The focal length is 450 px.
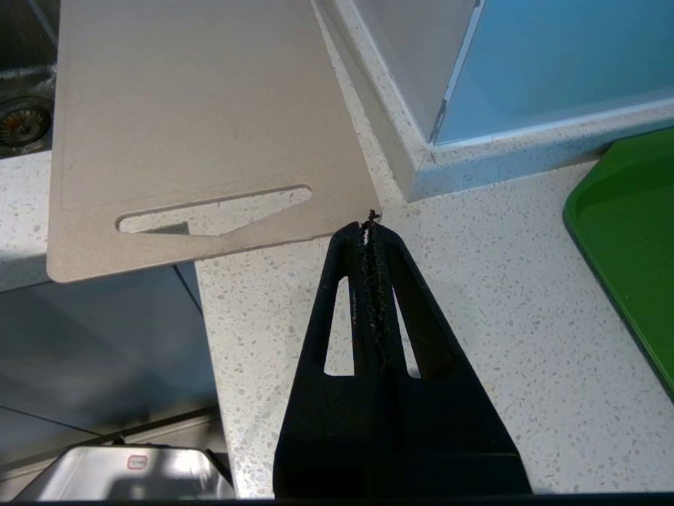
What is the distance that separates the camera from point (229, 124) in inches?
15.34

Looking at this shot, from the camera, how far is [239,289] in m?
0.325

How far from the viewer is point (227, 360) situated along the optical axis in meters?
0.302

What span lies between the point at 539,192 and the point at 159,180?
1.024ft

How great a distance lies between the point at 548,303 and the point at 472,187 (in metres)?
0.109

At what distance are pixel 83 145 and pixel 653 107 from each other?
46.8 cm

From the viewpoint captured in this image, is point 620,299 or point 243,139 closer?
point 620,299

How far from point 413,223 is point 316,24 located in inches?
9.42

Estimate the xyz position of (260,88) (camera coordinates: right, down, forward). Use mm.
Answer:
(-70, -150, 409)

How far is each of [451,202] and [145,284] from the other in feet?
0.967

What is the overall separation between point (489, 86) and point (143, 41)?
13.04 inches

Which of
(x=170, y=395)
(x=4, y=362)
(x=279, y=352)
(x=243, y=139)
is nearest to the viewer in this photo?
(x=279, y=352)

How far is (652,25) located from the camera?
286mm

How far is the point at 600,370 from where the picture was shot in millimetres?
310

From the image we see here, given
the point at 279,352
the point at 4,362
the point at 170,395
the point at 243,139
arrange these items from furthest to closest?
the point at 170,395 → the point at 4,362 → the point at 243,139 → the point at 279,352

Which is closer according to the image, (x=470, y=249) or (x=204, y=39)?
(x=470, y=249)

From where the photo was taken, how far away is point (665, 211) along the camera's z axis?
1.225ft

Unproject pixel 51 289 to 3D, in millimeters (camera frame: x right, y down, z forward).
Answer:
(-257, 32, 397)

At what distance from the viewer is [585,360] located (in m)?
0.313

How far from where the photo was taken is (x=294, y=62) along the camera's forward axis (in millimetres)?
426

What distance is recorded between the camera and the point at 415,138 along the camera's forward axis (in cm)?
33.6

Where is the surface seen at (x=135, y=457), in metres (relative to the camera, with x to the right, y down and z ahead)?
(-0.380, 0.383, 0.832)

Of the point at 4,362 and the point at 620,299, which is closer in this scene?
the point at 620,299
